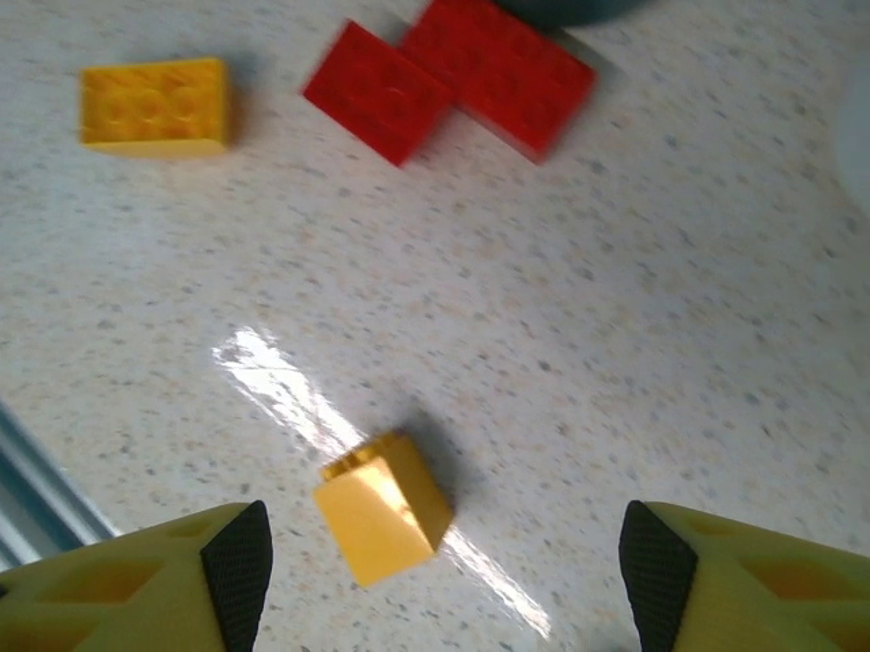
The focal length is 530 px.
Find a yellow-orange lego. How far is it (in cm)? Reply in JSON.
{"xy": [143, 109], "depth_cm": 20.8}
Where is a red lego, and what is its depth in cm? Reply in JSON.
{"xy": [367, 87], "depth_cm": 18.6}
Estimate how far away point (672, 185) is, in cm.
18.5
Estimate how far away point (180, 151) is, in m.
0.214
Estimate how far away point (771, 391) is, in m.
0.181
